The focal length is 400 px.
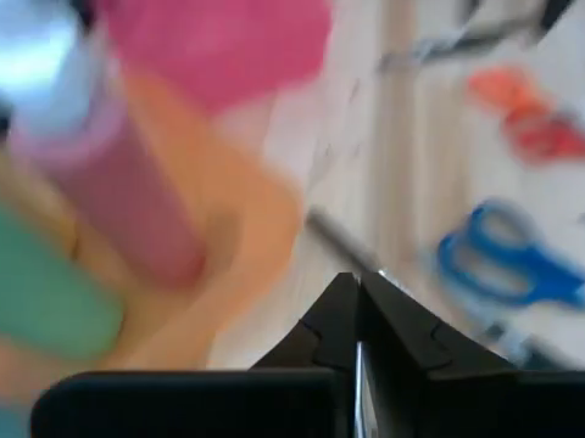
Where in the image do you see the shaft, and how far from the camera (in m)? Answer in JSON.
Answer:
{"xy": [341, 243], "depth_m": 0.286}

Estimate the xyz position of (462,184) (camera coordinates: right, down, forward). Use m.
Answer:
(0.138, -0.028, 0.310)

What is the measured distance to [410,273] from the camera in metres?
0.273

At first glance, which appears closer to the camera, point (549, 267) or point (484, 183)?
point (549, 267)

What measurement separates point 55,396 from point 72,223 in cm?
30.2

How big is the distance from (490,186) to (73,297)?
298mm

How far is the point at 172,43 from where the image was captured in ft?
1.437

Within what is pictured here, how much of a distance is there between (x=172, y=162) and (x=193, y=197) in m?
0.042

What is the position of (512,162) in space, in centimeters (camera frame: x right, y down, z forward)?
(18.5, -4.8, 31.7)

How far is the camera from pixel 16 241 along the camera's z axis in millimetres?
181

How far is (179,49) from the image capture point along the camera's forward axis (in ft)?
1.418

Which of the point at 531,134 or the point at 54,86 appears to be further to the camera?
the point at 531,134

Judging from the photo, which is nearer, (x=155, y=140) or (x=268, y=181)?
(x=268, y=181)

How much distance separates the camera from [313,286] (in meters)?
0.273

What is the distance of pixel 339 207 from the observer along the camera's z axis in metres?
0.306

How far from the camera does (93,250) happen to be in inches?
11.73

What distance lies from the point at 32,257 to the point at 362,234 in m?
0.200

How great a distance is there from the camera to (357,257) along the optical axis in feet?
0.918
